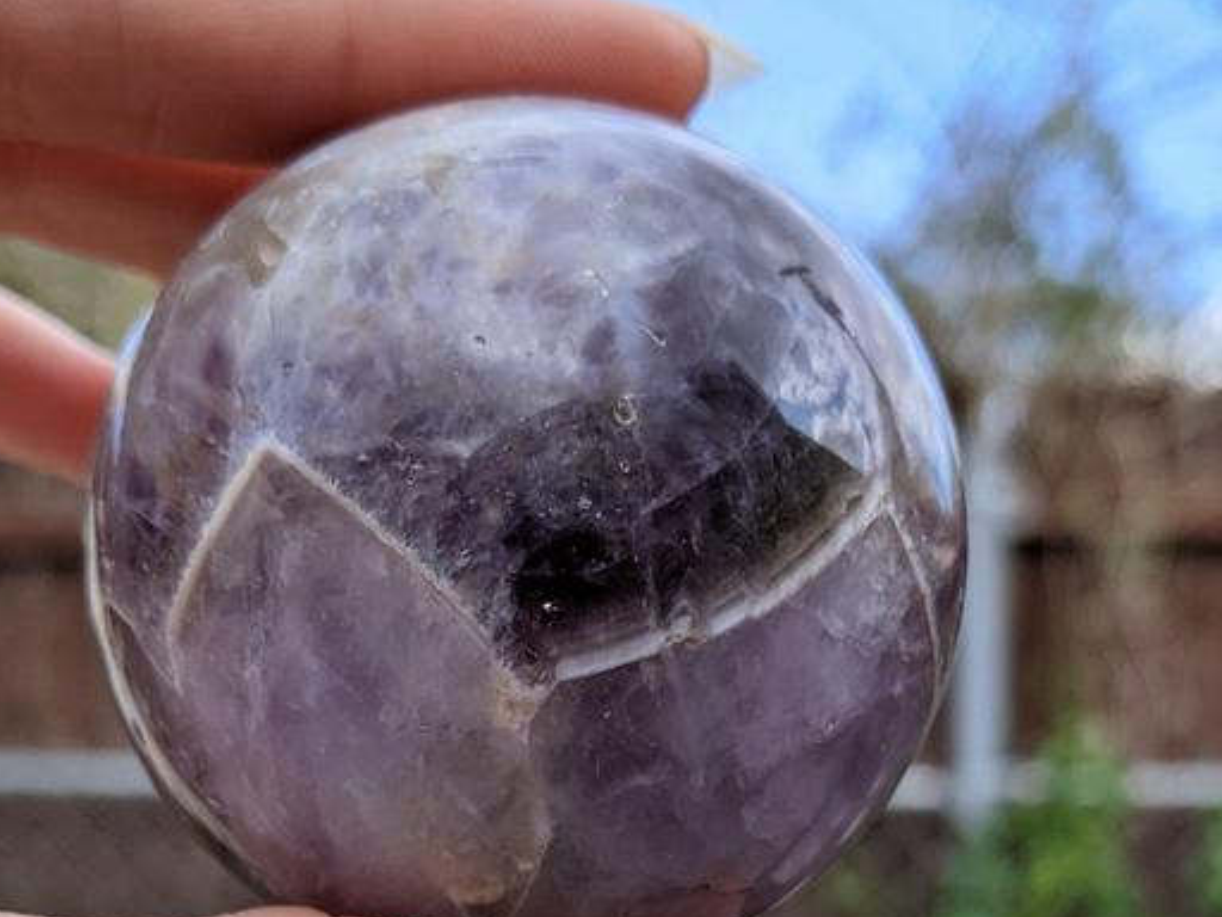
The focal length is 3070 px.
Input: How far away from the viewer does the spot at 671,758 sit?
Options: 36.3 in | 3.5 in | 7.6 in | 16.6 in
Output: 7.6 in
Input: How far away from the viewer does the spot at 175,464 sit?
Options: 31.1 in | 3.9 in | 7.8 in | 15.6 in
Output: 7.8 in
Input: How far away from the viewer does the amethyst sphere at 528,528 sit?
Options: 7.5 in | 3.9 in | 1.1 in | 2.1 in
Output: 7.5 in
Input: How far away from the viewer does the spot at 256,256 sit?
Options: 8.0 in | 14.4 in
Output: 8.0 in
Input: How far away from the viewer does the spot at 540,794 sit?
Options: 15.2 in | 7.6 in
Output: 7.6 in
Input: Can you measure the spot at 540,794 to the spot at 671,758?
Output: 0.3 in
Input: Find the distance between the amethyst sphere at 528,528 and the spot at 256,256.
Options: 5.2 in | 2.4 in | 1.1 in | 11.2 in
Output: 1.1 in
